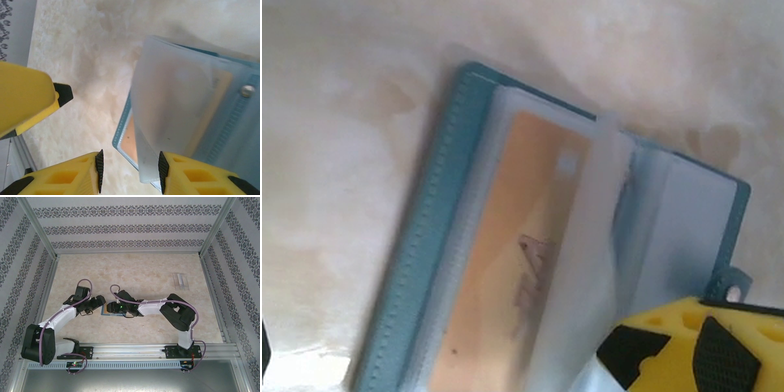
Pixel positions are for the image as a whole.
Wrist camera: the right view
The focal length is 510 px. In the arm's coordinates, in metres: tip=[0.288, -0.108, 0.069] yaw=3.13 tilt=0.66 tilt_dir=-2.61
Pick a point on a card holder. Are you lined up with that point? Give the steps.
Card holder: pixel (406, 260)
Spot straight below the gripper: (363, 246)
Error right in the picture ≈ 0.011 m
Error up in the picture ≈ -0.005 m
Picture right, in the arm's axes = (cos(yaw), sin(yaw)) = (cos(3.13), sin(3.13)) = (-1.000, 0.012)
Picture up, in the arm's axes = (-sin(yaw), cos(yaw)) = (-0.012, -1.000)
Move = error right × picture right + error up × picture up = 0.011 × (-1.000, 0.012) + (-0.005) × (-0.012, -1.000) = (-0.011, 0.005) m
Target = tip + move = (0.288, -0.108) + (-0.011, 0.005) = (0.277, -0.103) m
Length of the move = √((-0.011)² + 0.005²) = 0.012 m
Lined up (within 0.02 m)? 0.012 < 0.02, so yes
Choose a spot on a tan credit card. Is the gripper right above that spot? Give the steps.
Tan credit card: pixel (503, 260)
Spot straight below the gripper: (363, 246)
Error right in the picture ≈ 0.038 m
Error up in the picture ≈ -0.008 m
Picture right, in the arm's axes = (cos(yaw), sin(yaw)) = (cos(3.13), sin(3.13)) = (-1.000, 0.012)
Picture up, in the arm's axes = (-sin(yaw), cos(yaw)) = (-0.012, -1.000)
Move = error right × picture right + error up × picture up = 0.038 × (-1.000, 0.012) + (-0.008) × (-0.012, -1.000) = (-0.038, 0.008) m
Target = tip + move = (0.288, -0.108) + (-0.038, 0.008) = (0.250, -0.100) m
Length of the move = √((-0.038)² + 0.008²) = 0.039 m
Lined up (within 0.02 m)? 0.039 ≥ 0.02, so no
